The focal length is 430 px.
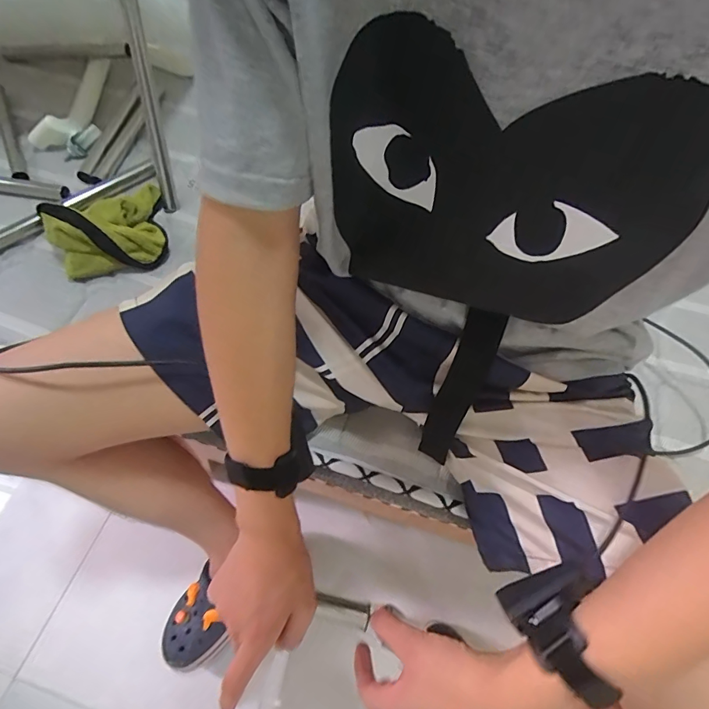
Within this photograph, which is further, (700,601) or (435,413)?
(435,413)

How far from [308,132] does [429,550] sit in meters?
0.766

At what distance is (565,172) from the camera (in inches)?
11.90

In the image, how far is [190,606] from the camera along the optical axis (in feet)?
2.237

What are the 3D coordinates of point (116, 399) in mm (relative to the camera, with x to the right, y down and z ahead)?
(-227, 43, 410)

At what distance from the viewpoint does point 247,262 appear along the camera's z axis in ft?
0.963

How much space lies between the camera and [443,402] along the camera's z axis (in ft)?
1.329

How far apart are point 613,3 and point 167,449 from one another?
0.520m

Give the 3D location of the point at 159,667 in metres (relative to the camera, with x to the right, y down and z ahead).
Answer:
(-0.312, 0.502, 0.690)

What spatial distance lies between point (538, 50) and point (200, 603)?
2.570 feet

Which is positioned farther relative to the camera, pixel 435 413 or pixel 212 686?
pixel 212 686

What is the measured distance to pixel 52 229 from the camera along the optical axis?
1.718 feet

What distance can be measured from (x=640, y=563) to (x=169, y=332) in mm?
410

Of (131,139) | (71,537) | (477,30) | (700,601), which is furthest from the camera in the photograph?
(71,537)

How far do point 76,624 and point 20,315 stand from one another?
0.503 m

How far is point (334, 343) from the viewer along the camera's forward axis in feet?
1.363

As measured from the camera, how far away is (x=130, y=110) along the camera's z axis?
0.722 m

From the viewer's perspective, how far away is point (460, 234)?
33.0cm

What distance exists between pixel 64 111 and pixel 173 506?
0.678 m

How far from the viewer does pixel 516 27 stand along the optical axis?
0.656 ft

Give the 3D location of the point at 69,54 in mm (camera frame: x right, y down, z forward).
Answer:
(-530, -558, 802)

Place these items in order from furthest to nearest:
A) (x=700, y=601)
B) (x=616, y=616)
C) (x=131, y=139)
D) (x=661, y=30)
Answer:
1. (x=131, y=139)
2. (x=616, y=616)
3. (x=700, y=601)
4. (x=661, y=30)

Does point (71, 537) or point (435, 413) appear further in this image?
point (71, 537)
